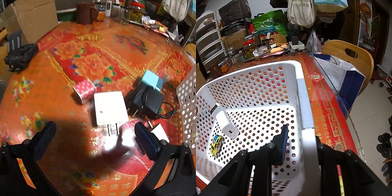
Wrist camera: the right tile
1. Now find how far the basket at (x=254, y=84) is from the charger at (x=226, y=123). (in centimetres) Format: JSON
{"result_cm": 11.6}
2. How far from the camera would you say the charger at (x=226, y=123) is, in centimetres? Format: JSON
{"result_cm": 16.4}
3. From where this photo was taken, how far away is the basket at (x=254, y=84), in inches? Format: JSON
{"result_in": 8.3}
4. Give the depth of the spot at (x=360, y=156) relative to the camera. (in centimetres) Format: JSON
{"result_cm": 14.3}
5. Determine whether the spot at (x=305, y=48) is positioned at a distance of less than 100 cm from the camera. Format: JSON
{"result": true}
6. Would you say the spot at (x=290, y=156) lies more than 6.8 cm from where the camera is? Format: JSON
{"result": true}
